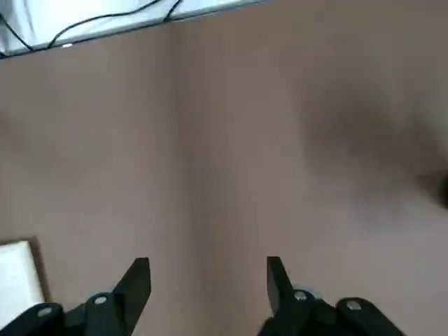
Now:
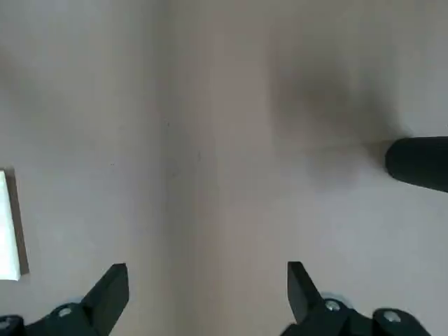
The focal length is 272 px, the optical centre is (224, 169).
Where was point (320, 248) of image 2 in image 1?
[372, 296]
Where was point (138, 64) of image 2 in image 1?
[153, 114]
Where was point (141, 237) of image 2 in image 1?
[174, 297]
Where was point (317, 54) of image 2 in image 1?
[351, 83]
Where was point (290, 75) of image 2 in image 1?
[321, 109]
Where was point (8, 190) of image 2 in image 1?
[34, 257]
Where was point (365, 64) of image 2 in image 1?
[408, 88]
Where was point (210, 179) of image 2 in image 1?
[242, 230]
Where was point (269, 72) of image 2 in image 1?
[297, 108]
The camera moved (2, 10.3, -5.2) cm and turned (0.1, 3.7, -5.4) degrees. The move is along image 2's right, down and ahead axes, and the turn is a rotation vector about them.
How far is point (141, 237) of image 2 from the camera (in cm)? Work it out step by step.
In image 1: (174, 297)
Lens distortion: small
Without the rotation = (174, 297) rotated by (-0.1, -3.7, 5.4) degrees = (143, 293)
Shift in y = 293 - 237 = 56 px
Pixels from centre = 293 - 169 = 124 px
Depth = (focal length * move down - pixels from centre * move ahead) / shift = (272 * 10.3 - 124 * (-5.2)) / 56 = (2801.6 - (-644.8)) / 56 = 3446.4 / 56 = 61.5 cm
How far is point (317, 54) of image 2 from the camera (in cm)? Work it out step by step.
In image 1: (351, 83)
Lens distortion: small
Without the rotation = (351, 83) rotated by (-0.1, -3.7, 5.4) degrees = (337, 97)
Shift in y = 97 - 54 = 43 px
Pixels from centre = 97 - 169 = -72 px
Depth = (focal length * move down - pixels from centre * move ahead) / shift = (272 * 10.3 - (-72) * (-5.2)) / 43 = (2801.6 - 374.4) / 43 = 2427.2 / 43 = 56.4 cm
